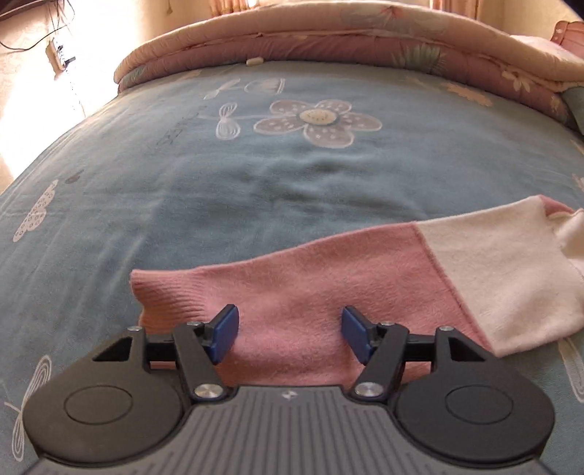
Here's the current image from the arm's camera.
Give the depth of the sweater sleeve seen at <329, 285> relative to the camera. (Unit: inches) Looks like 7.0 inches.
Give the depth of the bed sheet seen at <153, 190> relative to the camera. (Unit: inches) Looks like 10.7 inches.
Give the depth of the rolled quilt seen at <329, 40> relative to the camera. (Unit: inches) Looks like 24.0 inches.
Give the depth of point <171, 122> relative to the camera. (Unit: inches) Looks like 15.8 inches.
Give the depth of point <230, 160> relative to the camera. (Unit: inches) Looks like 11.6 inches.
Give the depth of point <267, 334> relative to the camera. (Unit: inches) Looks like 6.2 inches.
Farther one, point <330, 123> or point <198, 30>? Point <198, 30>, it's more distant.
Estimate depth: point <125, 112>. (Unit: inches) The camera is 19.9 inches from point <125, 112>.
